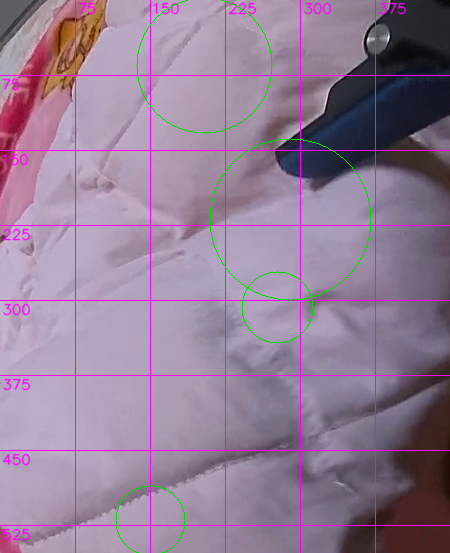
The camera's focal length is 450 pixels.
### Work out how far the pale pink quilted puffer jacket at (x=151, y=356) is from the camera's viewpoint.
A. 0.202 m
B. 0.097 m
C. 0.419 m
B. 0.097 m

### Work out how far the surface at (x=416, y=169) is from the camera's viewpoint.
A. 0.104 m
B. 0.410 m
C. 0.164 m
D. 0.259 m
A. 0.104 m

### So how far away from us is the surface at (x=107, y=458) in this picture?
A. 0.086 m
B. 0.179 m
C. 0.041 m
A. 0.086 m

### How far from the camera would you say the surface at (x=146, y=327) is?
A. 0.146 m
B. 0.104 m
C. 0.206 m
B. 0.104 m

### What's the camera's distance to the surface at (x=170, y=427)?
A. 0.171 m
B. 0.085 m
B. 0.085 m

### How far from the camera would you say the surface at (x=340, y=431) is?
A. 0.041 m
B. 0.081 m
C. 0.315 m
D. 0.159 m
B. 0.081 m

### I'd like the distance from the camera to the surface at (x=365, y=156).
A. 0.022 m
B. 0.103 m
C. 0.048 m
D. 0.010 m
B. 0.103 m

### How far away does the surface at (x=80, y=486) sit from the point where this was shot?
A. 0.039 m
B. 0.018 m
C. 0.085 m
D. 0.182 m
C. 0.085 m

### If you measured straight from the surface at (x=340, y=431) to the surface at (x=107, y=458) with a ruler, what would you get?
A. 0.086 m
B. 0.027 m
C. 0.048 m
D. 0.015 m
C. 0.048 m

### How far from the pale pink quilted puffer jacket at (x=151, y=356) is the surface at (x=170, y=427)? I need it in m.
0.019 m

